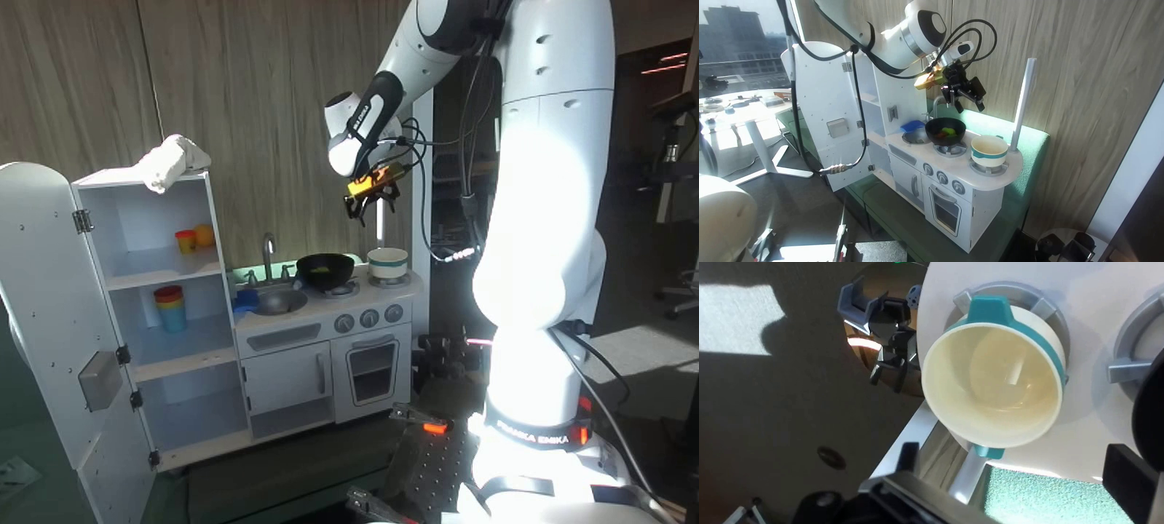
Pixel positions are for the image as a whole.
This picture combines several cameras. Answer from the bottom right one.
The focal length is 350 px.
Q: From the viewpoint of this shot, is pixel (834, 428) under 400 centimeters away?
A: Yes.
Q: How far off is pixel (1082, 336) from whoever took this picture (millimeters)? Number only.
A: 324
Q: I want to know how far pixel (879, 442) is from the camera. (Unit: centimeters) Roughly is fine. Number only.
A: 201
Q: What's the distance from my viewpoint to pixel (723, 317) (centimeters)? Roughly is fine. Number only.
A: 192
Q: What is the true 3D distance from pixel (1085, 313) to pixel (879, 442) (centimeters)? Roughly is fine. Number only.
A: 179
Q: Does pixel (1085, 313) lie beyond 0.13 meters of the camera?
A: Yes.
